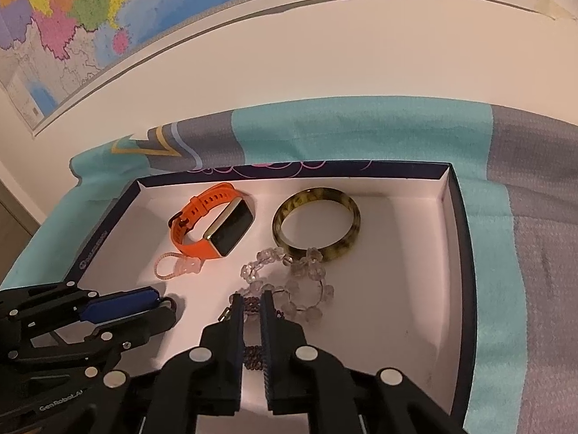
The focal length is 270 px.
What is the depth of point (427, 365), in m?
0.10
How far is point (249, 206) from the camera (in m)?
0.22
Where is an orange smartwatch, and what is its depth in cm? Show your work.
Pixel: (220, 238)
Endpoints: (182, 253), (241, 194)
Size in pixels = sqrt((241 - 182)**2 + (253 - 194)**2) = 83 px
Real size ~ 6.2 cm
Depth = focal length * real size / size in pixels = 270 * 6.2 / 83 = 20.2 cm
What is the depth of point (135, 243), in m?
0.25
